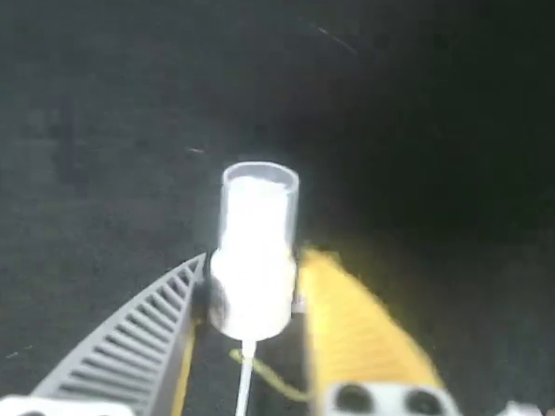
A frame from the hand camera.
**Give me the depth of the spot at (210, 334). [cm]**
15.3 centimetres.

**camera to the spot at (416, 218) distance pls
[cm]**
It's roughly 13.4 centimetres from the lens.

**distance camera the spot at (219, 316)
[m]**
The spot at (219, 316) sits about 0.121 metres away.

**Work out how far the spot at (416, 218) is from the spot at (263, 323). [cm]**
Looks like 5.7 centimetres.

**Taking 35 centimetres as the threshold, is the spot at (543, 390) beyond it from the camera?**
No.

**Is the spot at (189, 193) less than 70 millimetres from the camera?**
No.

